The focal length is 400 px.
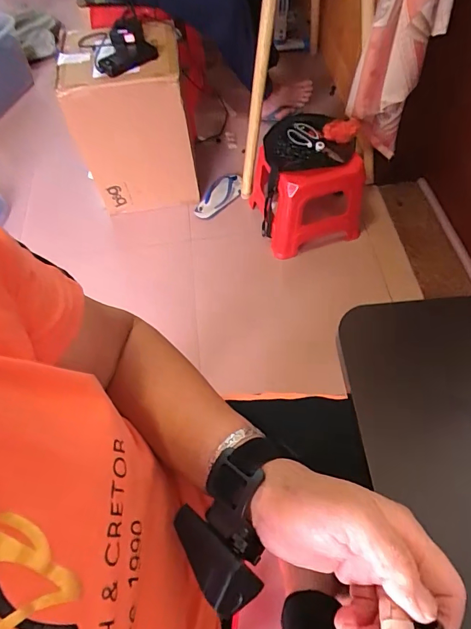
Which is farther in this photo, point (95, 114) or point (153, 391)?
point (95, 114)

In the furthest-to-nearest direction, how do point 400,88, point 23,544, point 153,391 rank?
point 400,88 > point 153,391 > point 23,544

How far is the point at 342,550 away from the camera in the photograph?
0.696 feet

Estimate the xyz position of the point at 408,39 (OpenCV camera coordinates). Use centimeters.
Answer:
(42.0, -66.8, 97.4)

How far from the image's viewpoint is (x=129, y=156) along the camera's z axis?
4.346 ft

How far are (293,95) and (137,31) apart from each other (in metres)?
0.602

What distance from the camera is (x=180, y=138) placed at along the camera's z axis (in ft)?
4.202

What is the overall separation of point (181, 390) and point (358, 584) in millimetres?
177

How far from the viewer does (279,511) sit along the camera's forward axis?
0.232m

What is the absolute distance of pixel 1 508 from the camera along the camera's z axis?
191 millimetres

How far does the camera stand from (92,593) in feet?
0.675

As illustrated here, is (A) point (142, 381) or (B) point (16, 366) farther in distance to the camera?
(A) point (142, 381)

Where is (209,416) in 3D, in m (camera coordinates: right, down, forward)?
(-0.019, 0.076, 0.298)

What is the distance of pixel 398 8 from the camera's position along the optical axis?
0.939 metres

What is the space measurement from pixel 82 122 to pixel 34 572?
1313mm

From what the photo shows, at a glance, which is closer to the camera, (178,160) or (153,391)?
(153,391)

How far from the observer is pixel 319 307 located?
4.076 feet

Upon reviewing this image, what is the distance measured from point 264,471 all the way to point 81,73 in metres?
1.312

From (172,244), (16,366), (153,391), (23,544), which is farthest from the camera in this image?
(172,244)

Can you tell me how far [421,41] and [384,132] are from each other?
28.4 centimetres

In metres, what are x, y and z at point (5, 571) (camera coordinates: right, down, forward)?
(-0.105, 0.117, 0.182)

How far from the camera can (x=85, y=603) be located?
201mm

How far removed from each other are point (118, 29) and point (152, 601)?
140.2 centimetres
